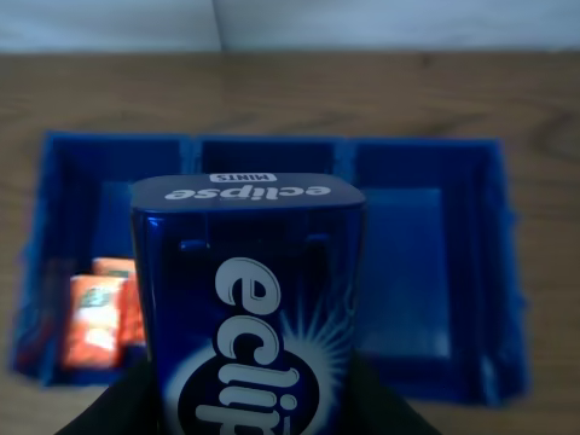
From the viewpoint of this photo, pixel x=291, y=106 is 35.2 cm away.
From where the picture was taken, pixel x=311, y=233 is about 6.4 cm away.
From the look of it, pixel x=54, y=80 is 34.8 cm from the camera.
